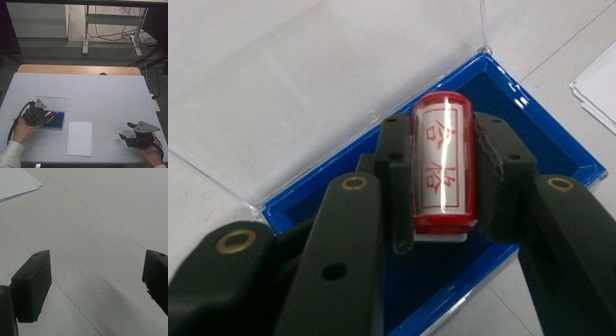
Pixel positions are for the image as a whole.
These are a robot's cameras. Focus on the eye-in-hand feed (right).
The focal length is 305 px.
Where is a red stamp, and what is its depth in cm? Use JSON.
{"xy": [444, 164], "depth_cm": 10.0}
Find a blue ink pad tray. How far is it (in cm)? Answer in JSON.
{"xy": [542, 150], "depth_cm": 14.1}
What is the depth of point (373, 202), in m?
0.07
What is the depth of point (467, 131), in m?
0.10
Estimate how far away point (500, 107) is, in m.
0.15
